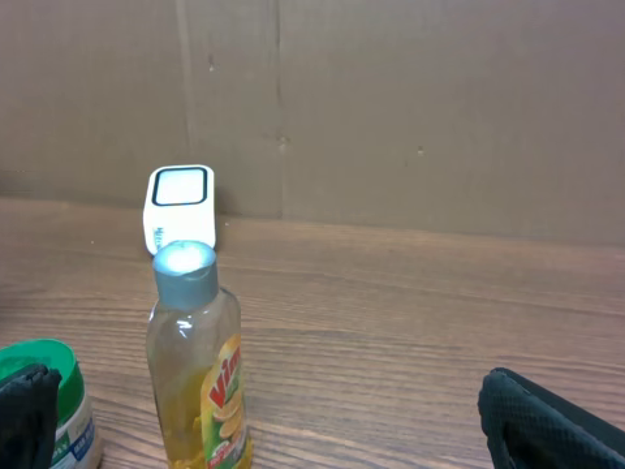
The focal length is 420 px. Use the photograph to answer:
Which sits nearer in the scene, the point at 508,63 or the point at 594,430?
the point at 594,430

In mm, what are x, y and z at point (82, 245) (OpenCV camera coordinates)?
(-323, 16, 567)

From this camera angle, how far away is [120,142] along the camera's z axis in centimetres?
66.6

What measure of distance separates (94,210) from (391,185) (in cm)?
48.6

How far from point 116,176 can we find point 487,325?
0.60m

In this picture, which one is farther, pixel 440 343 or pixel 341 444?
pixel 440 343

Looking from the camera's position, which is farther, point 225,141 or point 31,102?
point 31,102

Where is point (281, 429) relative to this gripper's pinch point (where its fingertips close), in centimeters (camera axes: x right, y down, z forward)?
(-1.5, 10.8, 21.3)

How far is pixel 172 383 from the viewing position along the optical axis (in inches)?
8.44

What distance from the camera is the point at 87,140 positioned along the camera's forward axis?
67.8 cm

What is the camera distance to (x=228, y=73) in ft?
1.92

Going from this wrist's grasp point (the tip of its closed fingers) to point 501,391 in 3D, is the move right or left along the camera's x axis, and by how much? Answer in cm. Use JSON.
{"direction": "right", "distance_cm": 4.7}

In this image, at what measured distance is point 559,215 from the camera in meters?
0.58

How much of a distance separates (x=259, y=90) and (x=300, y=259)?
0.803 ft

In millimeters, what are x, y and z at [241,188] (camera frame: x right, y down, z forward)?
(-112, -72, 655)

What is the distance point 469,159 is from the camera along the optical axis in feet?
1.88

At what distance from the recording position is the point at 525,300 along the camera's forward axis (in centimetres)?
46.7

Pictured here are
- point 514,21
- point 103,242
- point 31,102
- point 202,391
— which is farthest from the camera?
point 31,102

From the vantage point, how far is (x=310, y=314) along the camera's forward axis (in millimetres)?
435

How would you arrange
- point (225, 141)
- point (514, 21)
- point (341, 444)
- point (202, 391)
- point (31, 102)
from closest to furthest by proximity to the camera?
1. point (202, 391)
2. point (341, 444)
3. point (514, 21)
4. point (225, 141)
5. point (31, 102)

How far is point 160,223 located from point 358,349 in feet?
0.95

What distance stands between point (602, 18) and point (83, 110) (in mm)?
708

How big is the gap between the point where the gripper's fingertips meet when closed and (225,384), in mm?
143

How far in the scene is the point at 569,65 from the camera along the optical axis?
0.51 m

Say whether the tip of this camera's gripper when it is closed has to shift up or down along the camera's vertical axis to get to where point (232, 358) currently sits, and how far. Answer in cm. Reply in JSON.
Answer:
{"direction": "down", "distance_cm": 3.3}

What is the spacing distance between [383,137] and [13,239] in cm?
54.9

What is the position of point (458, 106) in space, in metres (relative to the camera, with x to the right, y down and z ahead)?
(0.183, -0.162, 0.547)
